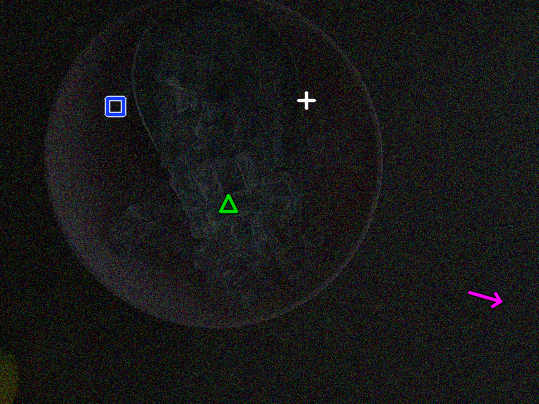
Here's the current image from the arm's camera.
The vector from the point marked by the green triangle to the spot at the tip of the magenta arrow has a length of 26.8 centimetres.
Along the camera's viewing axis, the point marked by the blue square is 27.3 centimetres out.
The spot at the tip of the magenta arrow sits 34.6 centimetres from the camera.
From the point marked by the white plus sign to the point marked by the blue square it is 13.4 centimetres.
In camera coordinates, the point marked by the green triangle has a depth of 24.4 centimetres.
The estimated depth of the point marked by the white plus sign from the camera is 27.7 centimetres.
